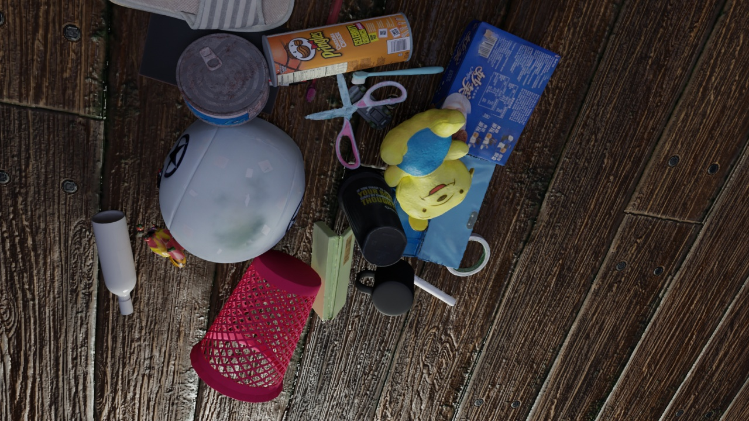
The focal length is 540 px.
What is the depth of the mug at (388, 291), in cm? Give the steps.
Edge pixels: (354, 285), (414, 285)
Real size parallel to the image plane ≈ 11.6 cm
Size in pixels = 414 − 354 = 60 px
Distance from the camera = focal length × real size / size in pixels = 540 × 11.6 / 60 = 104.4 cm
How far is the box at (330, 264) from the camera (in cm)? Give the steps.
Edge pixels: (332, 230), (324, 320)
Real size parallel to the image plane ≈ 17.0 cm
Size in pixels = √((332 − 324)² + (320 − 230)²) = 90 px
Distance from the camera = focal length × real size / size in pixels = 540 × 17.0 / 90 = 102.0 cm
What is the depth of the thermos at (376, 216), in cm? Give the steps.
Edge pixels: (357, 168), (388, 265)
Real size parallel to the image plane ≈ 16.9 cm
Size in pixels = √((388 − 357)² + (265 − 168)²) = 102 px
Distance from the camera = focal length × real size / size in pixels = 540 × 16.9 / 102 = 89.5 cm
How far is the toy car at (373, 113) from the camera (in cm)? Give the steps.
Edge pixels: (348, 90), (391, 119)
Real size parallel to the image plane ≈ 8.7 cm
Size in pixels = √((391 − 348)² + (119 − 90)²) = 52 px
Distance from the camera = focal length × real size / size in pixels = 540 × 8.7 / 52 = 90.3 cm
